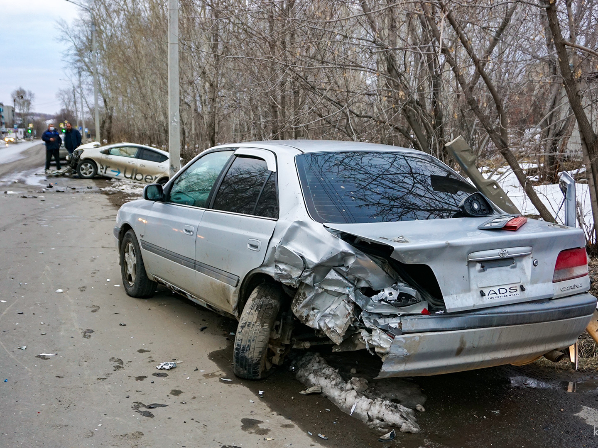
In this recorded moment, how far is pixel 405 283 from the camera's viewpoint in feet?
10.3

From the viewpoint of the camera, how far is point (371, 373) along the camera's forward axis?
3.91 meters

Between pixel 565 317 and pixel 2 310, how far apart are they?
4805mm

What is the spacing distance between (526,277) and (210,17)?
439 inches

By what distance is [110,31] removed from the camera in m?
35.3

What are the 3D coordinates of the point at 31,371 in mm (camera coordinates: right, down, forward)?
(-1906, 1053, 3842)

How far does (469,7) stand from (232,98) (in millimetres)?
7069

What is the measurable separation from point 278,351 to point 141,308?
7.16 feet

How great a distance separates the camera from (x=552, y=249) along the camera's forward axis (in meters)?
3.38

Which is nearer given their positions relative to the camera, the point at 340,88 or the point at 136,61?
the point at 340,88

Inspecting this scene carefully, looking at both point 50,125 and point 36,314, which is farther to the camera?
point 50,125

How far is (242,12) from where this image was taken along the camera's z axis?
852 cm

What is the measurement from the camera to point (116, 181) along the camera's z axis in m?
18.5

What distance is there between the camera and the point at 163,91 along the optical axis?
81.9 feet

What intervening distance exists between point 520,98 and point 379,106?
2.32 metres

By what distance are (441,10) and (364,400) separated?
4529 mm

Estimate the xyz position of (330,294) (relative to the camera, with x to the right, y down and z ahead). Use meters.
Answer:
(0.19, 0.42, 3.27)

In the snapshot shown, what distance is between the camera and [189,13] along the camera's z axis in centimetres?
1449

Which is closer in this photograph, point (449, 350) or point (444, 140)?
point (449, 350)

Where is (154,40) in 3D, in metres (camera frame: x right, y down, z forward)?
(-5.73, -7.25, 21.54)

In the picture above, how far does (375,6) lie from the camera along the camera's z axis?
7.50m

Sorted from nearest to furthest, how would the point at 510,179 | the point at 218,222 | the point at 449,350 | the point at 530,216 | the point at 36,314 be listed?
the point at 449,350, the point at 218,222, the point at 36,314, the point at 530,216, the point at 510,179

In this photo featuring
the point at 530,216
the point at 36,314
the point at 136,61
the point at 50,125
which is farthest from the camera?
the point at 136,61
